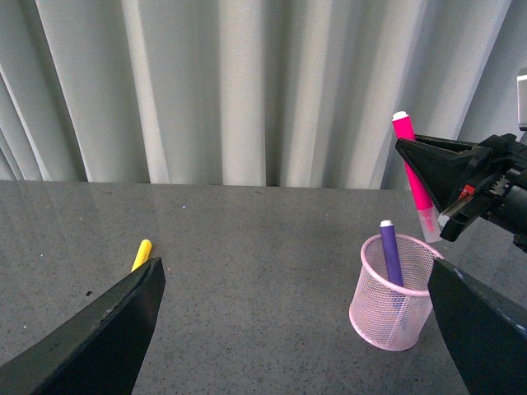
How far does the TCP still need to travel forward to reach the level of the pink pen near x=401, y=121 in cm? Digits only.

20.2

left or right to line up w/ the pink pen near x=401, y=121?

right

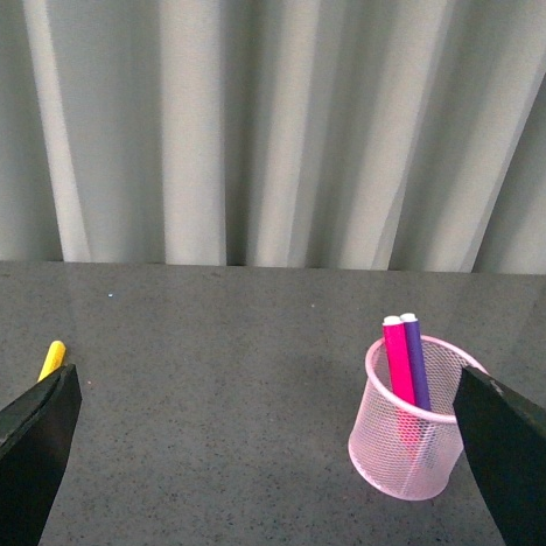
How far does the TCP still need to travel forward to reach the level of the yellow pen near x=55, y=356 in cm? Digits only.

29.1

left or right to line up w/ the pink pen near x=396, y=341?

right

